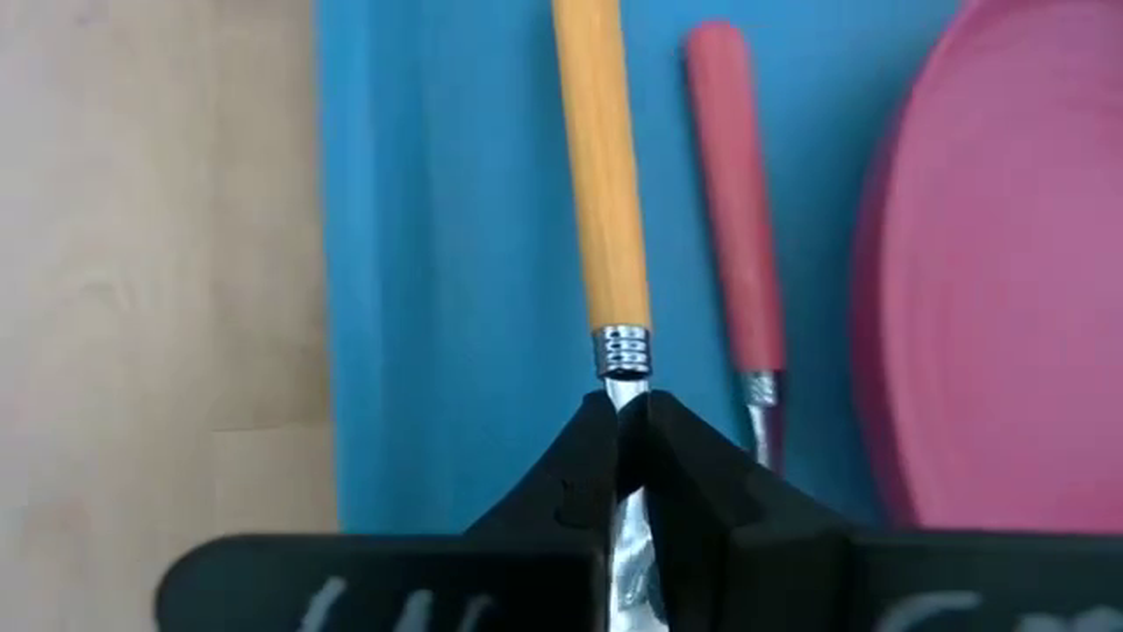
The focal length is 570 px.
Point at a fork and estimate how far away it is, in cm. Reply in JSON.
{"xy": [729, 211], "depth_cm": 14.9}
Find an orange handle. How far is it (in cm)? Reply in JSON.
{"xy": [592, 176], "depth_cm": 11.3}
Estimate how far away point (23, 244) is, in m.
0.112
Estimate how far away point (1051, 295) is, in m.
0.179
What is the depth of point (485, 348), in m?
0.133
